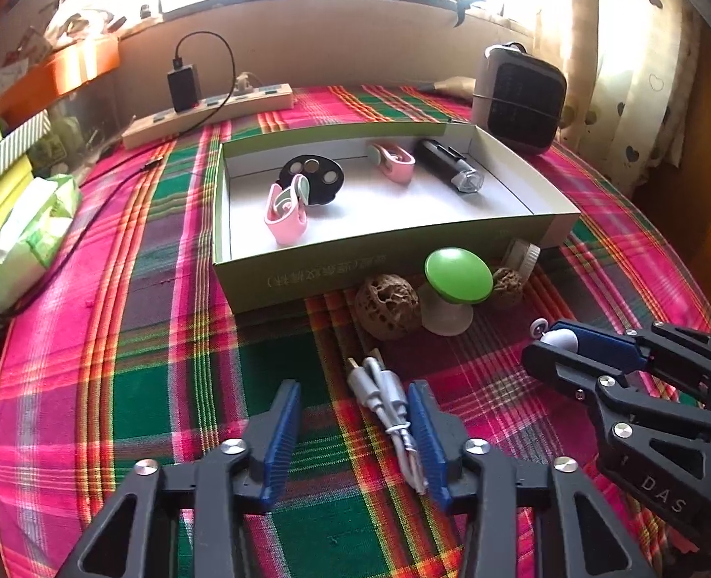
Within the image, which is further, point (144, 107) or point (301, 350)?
point (144, 107)

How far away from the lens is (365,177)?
234mm

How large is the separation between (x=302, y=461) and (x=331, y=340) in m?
0.06

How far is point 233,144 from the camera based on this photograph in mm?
207

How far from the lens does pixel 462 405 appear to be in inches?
4.85

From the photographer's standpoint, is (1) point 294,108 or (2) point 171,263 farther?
(1) point 294,108

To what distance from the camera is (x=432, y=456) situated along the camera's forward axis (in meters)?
0.07

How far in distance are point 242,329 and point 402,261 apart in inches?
3.43

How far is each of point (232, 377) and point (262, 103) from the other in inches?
14.66

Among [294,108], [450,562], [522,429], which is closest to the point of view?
[450,562]

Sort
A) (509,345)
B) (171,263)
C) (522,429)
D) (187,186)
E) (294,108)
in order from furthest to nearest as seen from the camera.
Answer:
(294,108) → (187,186) → (171,263) → (509,345) → (522,429)

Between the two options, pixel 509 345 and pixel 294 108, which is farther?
pixel 294 108

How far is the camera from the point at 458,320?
0.482ft

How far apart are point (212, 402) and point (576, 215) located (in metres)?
0.26

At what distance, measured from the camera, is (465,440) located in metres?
0.08

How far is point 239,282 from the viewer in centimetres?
12.9

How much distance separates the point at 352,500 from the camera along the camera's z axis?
96mm

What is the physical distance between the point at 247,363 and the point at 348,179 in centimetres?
16.3

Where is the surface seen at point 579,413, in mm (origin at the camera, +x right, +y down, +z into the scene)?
(118, 63, 118)

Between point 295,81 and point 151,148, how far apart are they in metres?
0.32

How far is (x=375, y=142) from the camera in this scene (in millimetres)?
247

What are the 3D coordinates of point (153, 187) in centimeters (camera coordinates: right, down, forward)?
(-18.9, -9.9, 23.0)

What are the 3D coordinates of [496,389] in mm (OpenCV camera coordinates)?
(67, 47, 128)
